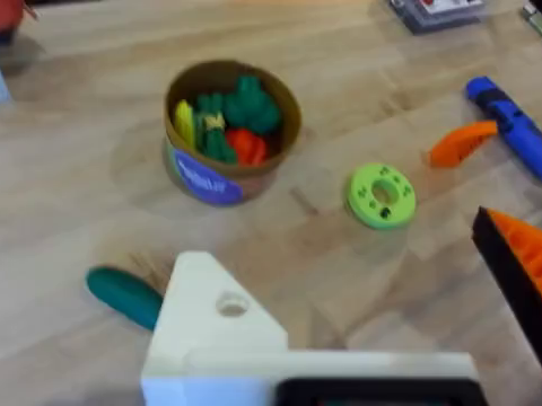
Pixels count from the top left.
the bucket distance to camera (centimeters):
45.1
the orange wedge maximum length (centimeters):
9.5
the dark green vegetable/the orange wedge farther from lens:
orange wedge
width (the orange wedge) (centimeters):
4.1
